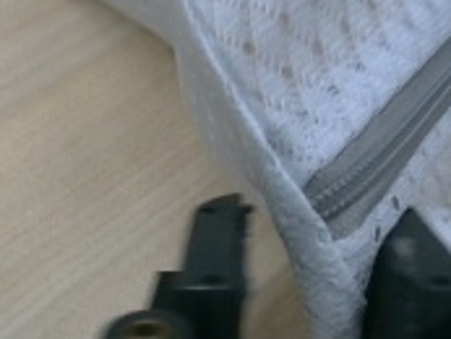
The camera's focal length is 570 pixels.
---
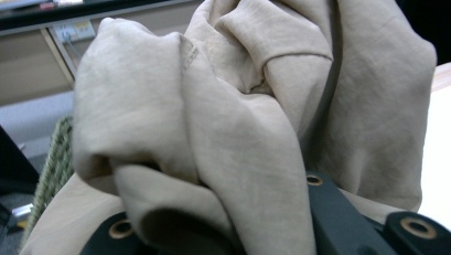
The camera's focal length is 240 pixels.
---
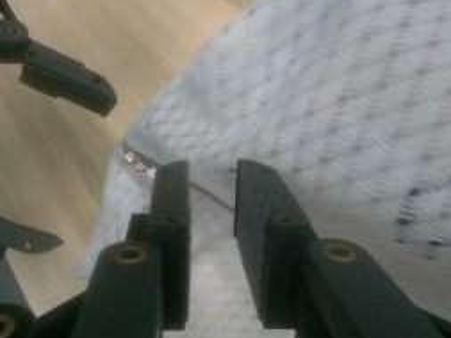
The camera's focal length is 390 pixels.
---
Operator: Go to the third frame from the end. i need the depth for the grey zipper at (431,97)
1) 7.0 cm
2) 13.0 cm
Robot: 2) 13.0 cm
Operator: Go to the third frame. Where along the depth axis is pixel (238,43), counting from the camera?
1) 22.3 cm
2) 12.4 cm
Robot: 2) 12.4 cm
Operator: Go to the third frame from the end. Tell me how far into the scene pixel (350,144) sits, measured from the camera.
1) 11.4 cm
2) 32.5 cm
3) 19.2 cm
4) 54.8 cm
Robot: 1) 11.4 cm
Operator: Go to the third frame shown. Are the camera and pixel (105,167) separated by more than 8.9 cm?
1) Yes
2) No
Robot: 1) Yes
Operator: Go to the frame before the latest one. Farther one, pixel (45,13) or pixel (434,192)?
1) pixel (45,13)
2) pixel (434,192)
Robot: 1) pixel (45,13)
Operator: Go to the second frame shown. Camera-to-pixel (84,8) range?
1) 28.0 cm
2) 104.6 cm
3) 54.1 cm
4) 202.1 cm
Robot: 3) 54.1 cm
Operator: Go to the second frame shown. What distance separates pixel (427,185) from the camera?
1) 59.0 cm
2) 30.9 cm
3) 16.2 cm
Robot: 2) 30.9 cm
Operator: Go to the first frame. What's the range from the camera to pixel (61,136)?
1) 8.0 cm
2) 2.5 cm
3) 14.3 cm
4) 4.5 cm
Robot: 3) 14.3 cm
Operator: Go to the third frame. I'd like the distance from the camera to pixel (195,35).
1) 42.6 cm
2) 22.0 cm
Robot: 2) 22.0 cm
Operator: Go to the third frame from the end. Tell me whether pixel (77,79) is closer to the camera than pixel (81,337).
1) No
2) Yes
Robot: 1) No
